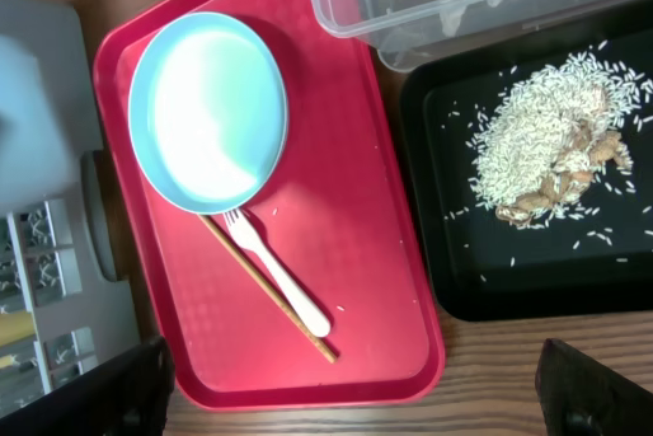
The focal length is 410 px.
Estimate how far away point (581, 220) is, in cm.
29.5
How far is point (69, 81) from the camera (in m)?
0.437
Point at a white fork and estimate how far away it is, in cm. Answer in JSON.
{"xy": [244, 233], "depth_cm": 39.3}
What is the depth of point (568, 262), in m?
0.301
